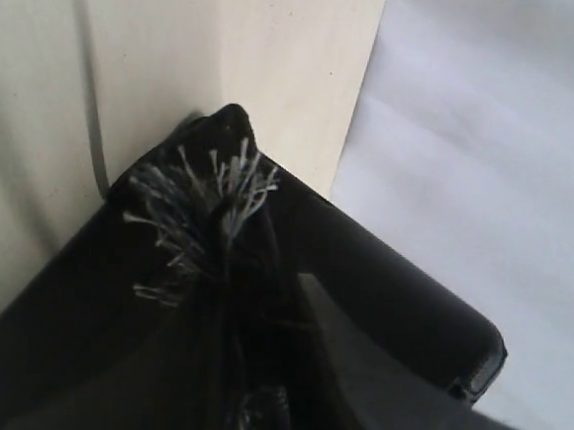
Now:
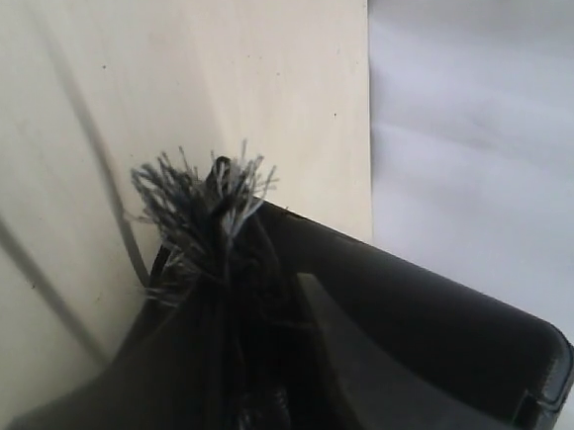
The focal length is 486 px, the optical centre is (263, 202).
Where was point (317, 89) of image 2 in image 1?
[322, 41]
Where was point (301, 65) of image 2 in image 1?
[315, 11]
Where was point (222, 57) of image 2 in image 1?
out of view
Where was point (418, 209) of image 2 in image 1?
[378, 187]
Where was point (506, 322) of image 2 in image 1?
[454, 313]
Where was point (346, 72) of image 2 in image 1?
[354, 33]
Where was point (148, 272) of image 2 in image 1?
[109, 183]
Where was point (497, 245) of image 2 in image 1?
[440, 239]
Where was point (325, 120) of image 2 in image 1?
[320, 75]
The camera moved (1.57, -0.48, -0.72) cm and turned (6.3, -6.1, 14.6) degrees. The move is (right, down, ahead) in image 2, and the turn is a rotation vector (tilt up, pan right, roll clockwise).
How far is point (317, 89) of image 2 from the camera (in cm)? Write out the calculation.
Same point in image 1: (322, 41)
Lens distortion: small
Without the rotation = (322, 41) rotated by (-6.3, 6.1, -14.6) degrees = (337, 80)
Parallax in x = 337 − 317 = 20 px
Pixels from centre = 337 − 263 = 74 px
Depth = (focal length × move right − pixels from centre × move ahead) ÷ parallax = (486 × 1.57 − 74 × (-0.72)) ÷ 20 = (763.02 − (-53.28)) ÷ 20 = 816.3 ÷ 20 = 40.8 cm
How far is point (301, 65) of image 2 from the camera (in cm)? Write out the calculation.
Same point in image 1: (315, 11)
Lens distortion: small
Without the rotation = (315, 11) rotated by (-6.3, 6.1, -14.6) degrees = (322, 55)
Parallax in x = 322 − 301 = 21 px
Pixels from centre = 322 − 263 = 59 px
Depth = (focal length × move right − pixels from centre × move ahead) ÷ parallax = (486 × 1.57 − 59 × (-0.72)) ÷ 21 = (763.02 − (-42.48)) ÷ 21 = 805.5 ÷ 21 = 38.4 cm
